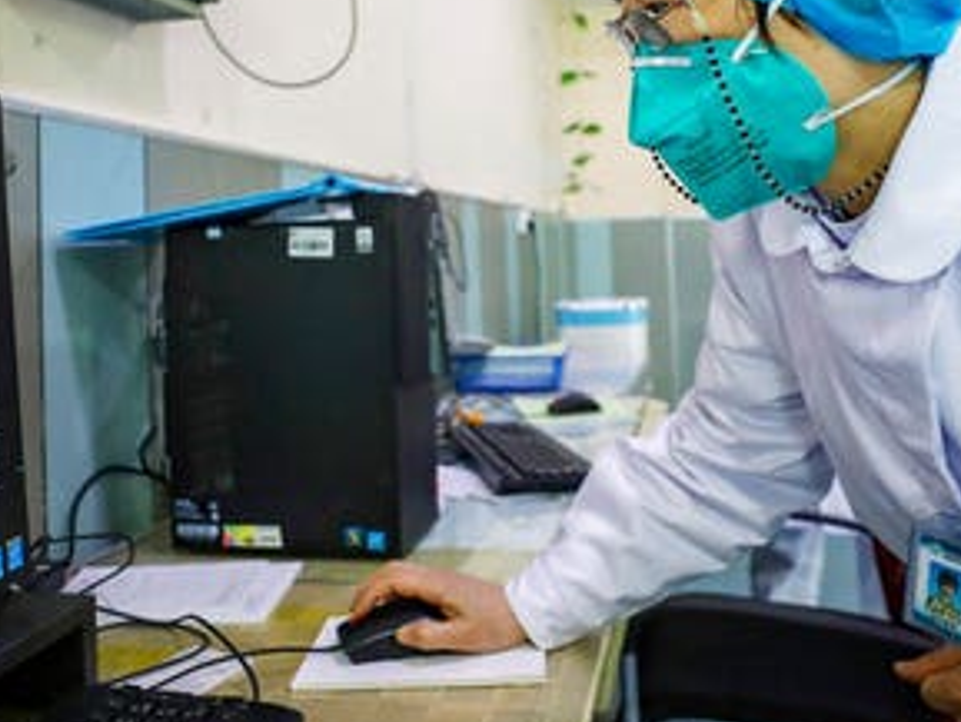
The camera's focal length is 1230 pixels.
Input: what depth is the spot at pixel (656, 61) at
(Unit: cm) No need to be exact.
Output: 84 cm
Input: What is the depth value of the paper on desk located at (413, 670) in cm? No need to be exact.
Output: 83 cm
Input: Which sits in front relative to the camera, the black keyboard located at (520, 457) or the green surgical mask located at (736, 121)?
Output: the green surgical mask
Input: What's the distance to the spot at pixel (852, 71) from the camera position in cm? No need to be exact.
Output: 82 cm
